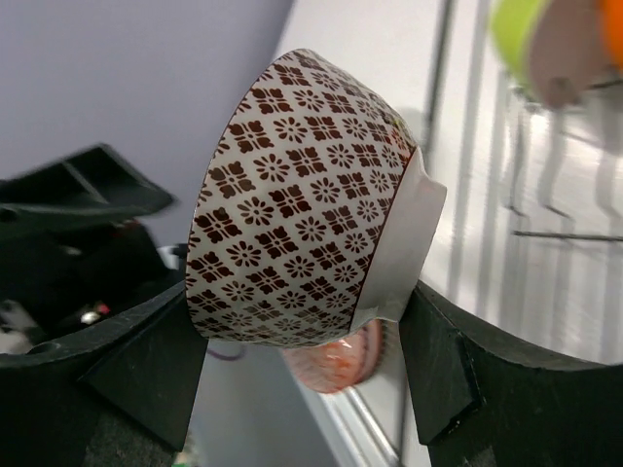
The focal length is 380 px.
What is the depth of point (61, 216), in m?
0.185
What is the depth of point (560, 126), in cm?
30.8
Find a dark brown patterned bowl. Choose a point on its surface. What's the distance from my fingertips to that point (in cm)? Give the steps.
Where the fingertips would meet: at (305, 279), depth ≈ 14.9 cm
Dark brown patterned bowl: at (316, 174), depth ≈ 10.1 cm
Ahead = object depth − fingertip depth = 10.1 − 14.9 = -4.8 cm
Right of the fingertips ≈ 0.5 cm
Down from the fingertips ≈ -3.3 cm
Total distance = √(ahead² + right² + down²) = √((-4.8)² + 0.5² + (-3.3)²) = 5.8 cm
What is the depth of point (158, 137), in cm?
75.9
